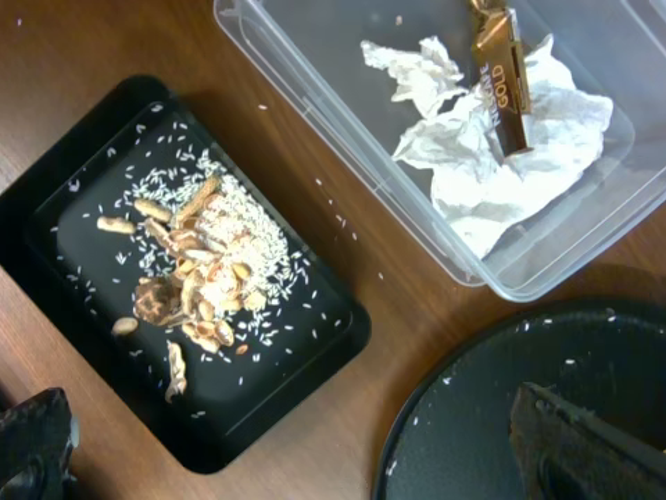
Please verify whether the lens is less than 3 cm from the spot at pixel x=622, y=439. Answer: nope
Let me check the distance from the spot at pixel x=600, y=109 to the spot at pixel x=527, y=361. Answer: 20.6 cm
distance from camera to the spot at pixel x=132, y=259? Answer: 35.6 cm
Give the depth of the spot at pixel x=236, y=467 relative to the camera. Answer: 38.0 cm
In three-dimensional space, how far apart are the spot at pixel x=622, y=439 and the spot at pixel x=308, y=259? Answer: 30.7 cm
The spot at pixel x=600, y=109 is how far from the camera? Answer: 35.1 cm
